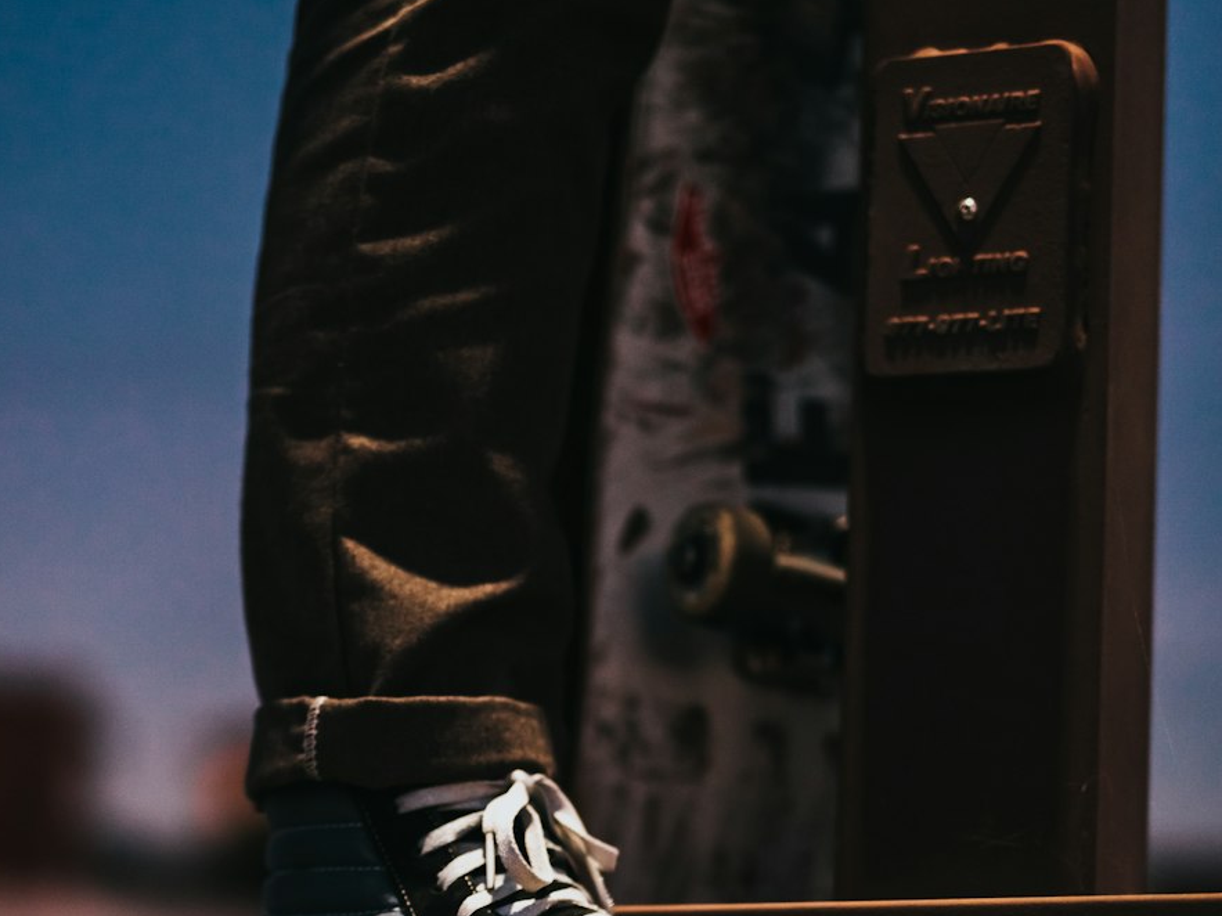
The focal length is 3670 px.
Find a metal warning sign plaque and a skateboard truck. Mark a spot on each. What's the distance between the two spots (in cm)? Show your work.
Metal warning sign plaque: pixel (977, 211), depth ≈ 162.0 cm
Skateboard truck: pixel (765, 590), depth ≈ 189.2 cm
Difference across the image ≈ 16.7 cm
Depth difference = 189.2 - 162.0 = 27.2 cm
Total distance = √(difference across the image² + depth difference²) = √(16.7² + 27.2²) = 31.9 cm
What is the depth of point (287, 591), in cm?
154.3
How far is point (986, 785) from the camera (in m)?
1.626
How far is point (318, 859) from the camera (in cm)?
155.0
